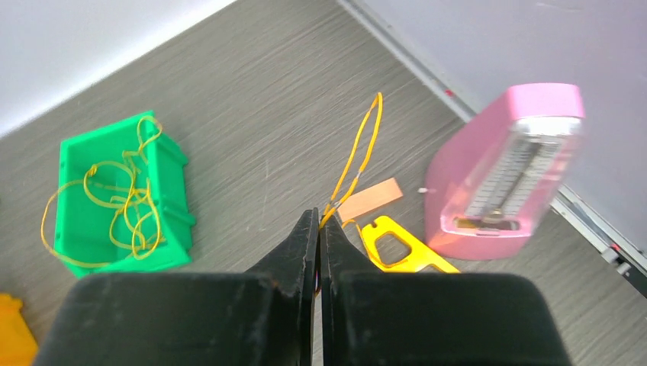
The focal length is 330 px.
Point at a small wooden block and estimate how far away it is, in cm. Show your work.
Position in the image: (383, 194)
Edges: (338, 213), (398, 186)
Size in the image = sqrt((398 - 338)**2 + (213 - 186)**2) = 66 px
True size ~ 7.5 cm
Distance = focal length * true size / size in the image = 330 * 7.5 / 66 = 37.5 cm
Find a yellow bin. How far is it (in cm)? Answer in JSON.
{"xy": [19, 347], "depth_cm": 36.1}
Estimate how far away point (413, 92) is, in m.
0.44
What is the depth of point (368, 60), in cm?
47.0
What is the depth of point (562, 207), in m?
0.36
